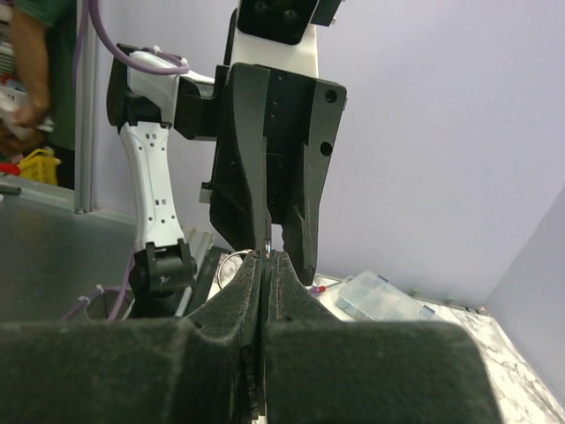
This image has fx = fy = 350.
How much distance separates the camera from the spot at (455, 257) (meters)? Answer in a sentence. The depth is 0.871 metres.
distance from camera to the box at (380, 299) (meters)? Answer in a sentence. It's about 0.751 metres away.
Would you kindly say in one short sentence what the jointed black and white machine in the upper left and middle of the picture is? It is a robot arm.
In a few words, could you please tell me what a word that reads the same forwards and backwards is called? A palindrome
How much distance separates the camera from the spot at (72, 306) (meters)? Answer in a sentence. That's 0.555 metres.
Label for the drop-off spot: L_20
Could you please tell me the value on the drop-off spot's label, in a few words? It is L_20.
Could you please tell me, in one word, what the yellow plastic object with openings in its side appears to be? Basket
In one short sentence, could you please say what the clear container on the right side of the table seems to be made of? It seems to be made of transparent plastic.
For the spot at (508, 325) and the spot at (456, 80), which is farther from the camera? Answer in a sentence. The spot at (508, 325) is more distant.
